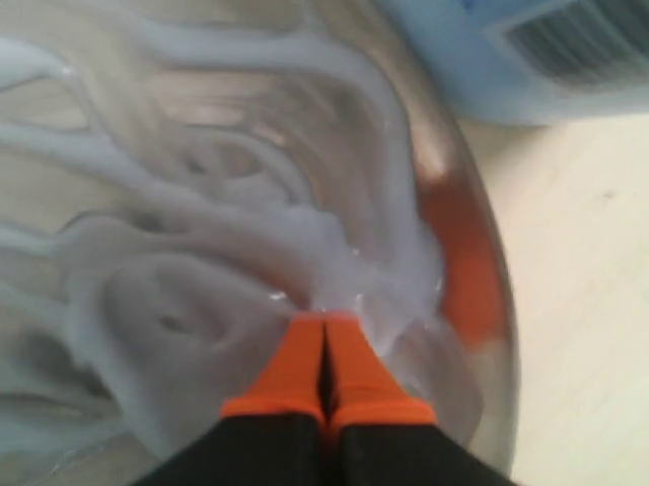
pixel (633, 379) observed depth:
0.15 m.
pixel (333, 231) vs pixel (529, 24) farther:
Pixel (333, 231).
pixel (504, 405) depth from viewpoint:
0.14 m.
